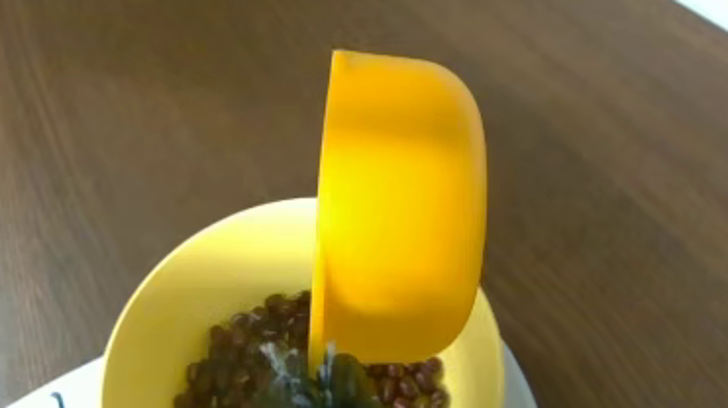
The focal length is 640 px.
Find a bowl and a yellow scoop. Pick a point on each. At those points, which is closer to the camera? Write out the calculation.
Bowl: at (246, 259), depth ~ 23.6 cm
Yellow scoop: at (399, 259), depth ~ 10.8 cm
Compare the depths: 10.8 < 23.6
Closer to the camera: yellow scoop
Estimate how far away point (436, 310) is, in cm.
11.0
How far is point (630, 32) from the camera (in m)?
0.408
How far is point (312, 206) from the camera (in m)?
0.226
